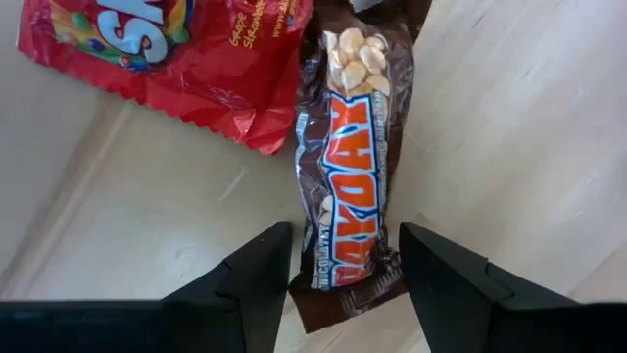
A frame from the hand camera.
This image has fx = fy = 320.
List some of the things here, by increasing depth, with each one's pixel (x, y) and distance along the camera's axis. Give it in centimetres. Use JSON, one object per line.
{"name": "brown candy bar", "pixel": [358, 74], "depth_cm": 7.2}
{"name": "red candy packet", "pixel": [229, 68], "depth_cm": 7.7}

